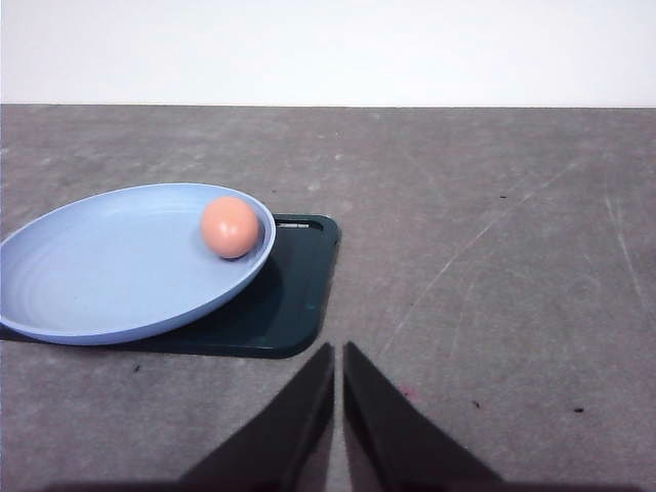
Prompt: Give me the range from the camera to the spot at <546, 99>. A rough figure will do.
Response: About 68 centimetres

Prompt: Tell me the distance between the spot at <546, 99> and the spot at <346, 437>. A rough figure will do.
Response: About 70 centimetres

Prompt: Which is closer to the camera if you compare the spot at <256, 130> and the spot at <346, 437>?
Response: The spot at <346, 437>

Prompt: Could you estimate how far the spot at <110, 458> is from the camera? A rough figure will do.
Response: About 23 centimetres

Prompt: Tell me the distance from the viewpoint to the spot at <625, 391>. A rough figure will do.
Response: About 26 centimetres

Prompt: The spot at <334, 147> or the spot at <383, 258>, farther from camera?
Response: The spot at <334, 147>

